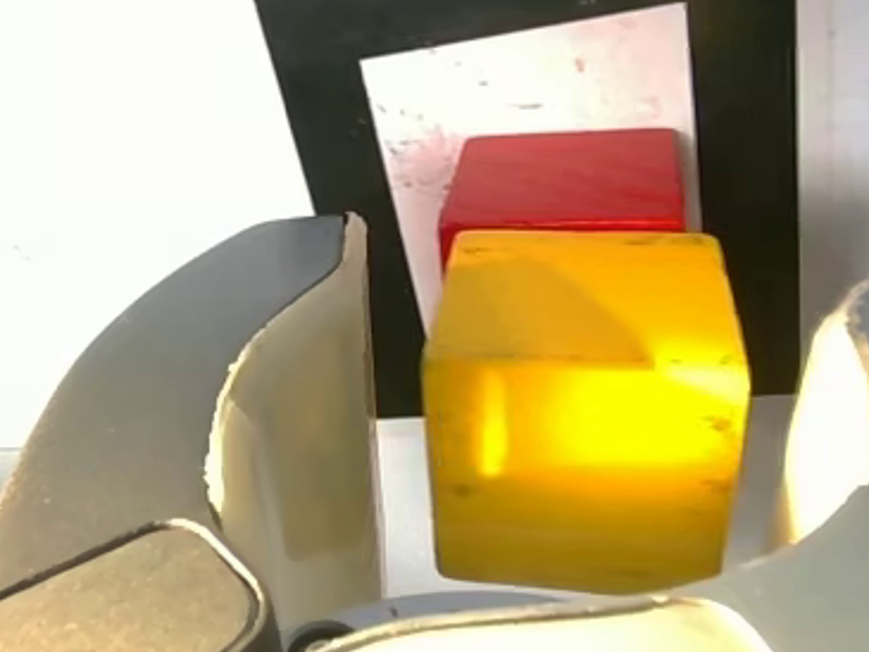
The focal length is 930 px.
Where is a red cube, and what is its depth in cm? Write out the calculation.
Location: (555, 182)
Edge pixels: (445, 204), (680, 167)
Span in pixels = √((680 - 445)² + (204 - 167)²) = 238 px
Physical span ≈ 4.1 cm
Distance from the camera = focal length × physical span / span in pixels = 930 × 4.1 / 238 = 16.0 cm
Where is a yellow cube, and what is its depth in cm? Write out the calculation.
Location: (586, 367)
Edge pixels: (424, 411), (746, 411)
Span in pixels = 746 - 424 = 322 px
Physical span ≈ 4.0 cm
Distance from the camera = focal length × physical span / span in pixels = 930 × 4.0 / 322 = 11.6 cm
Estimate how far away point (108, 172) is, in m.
0.211
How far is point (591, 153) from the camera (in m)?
0.170
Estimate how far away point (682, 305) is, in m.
0.122
